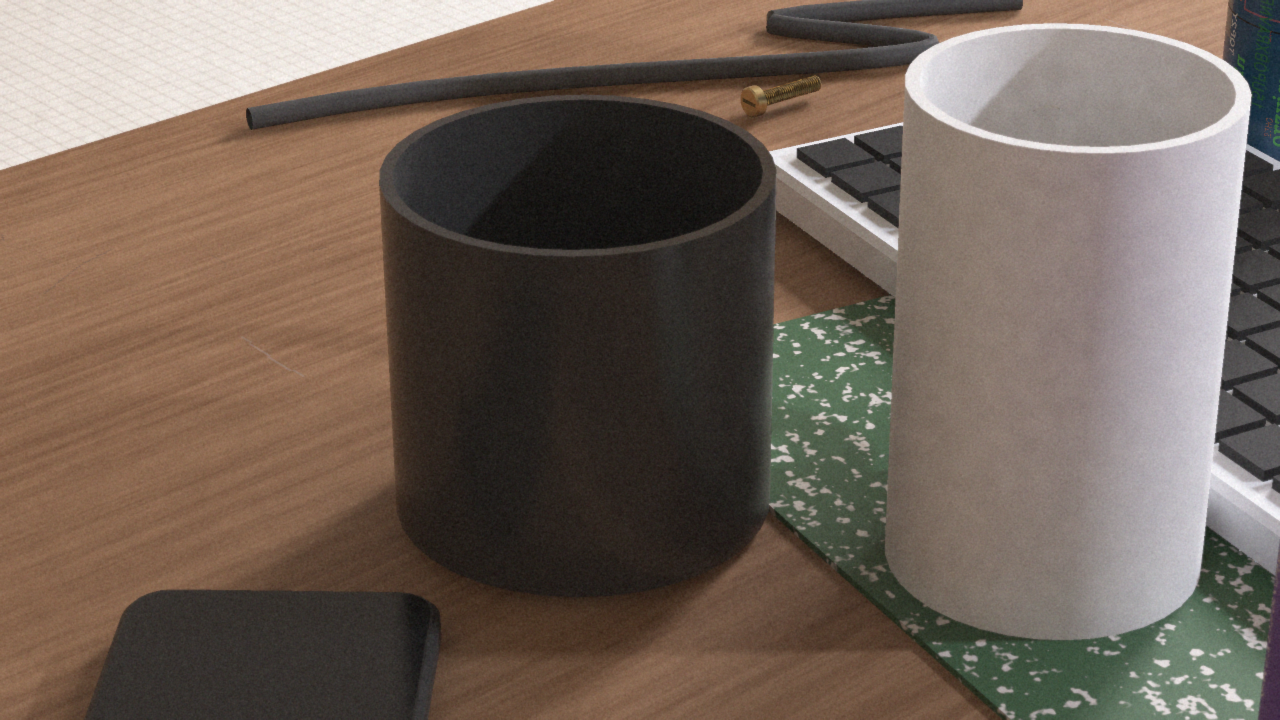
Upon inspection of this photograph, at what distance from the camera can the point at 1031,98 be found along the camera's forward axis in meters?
0.599

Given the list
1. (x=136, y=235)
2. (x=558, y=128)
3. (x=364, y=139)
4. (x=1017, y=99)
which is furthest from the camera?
(x=364, y=139)

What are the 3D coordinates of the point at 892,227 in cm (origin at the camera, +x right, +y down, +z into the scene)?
(6.8, -3.6, 73.6)

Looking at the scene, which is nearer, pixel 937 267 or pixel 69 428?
pixel 937 267

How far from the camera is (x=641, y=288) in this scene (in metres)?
0.568

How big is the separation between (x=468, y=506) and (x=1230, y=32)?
1.009 feet

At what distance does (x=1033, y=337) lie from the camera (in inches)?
21.77

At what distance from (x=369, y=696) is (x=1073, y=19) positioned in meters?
0.451

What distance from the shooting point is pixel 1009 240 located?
54.5 centimetres

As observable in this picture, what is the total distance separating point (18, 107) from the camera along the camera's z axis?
2676mm

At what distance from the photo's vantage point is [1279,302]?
0.689 m

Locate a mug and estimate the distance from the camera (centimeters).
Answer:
(1060, 324), 55.0 centimeters

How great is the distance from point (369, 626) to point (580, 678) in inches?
1.81

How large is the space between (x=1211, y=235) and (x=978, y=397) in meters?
0.057

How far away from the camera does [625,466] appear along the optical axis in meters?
0.587

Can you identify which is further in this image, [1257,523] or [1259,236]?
[1259,236]

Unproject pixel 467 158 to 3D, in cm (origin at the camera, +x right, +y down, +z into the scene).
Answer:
(-4.0, -4.6, 63.3)

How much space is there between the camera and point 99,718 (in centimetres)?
55.0
